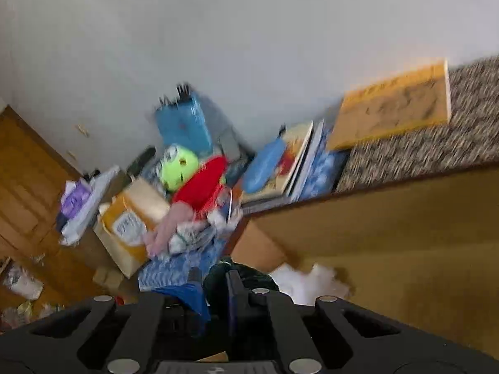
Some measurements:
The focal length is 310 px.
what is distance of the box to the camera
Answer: ~267 mm
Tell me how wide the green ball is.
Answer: ~136 mm
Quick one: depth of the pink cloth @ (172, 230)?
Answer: ~772 mm
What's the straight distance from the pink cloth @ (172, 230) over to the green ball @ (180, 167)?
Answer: ~190 mm
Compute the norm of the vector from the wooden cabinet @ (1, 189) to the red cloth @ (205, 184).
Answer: ~2064 mm
